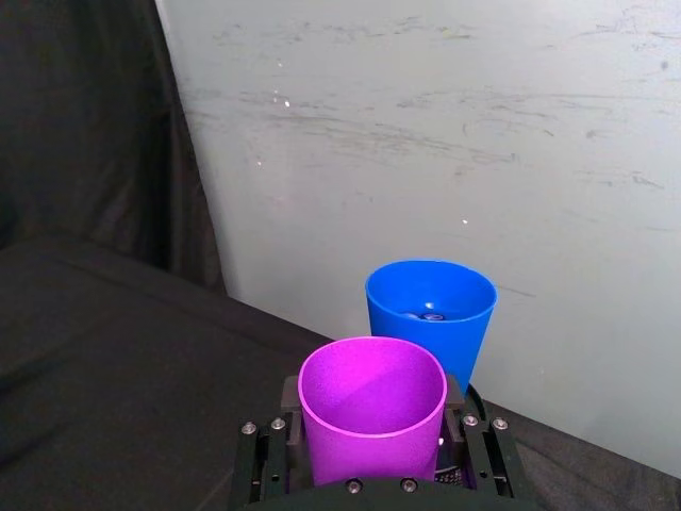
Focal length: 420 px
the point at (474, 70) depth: 0.504 m
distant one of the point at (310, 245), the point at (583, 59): The point at (310, 245)
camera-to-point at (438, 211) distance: 0.613 m
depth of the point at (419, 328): 0.177 m
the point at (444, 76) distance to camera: 0.528 m
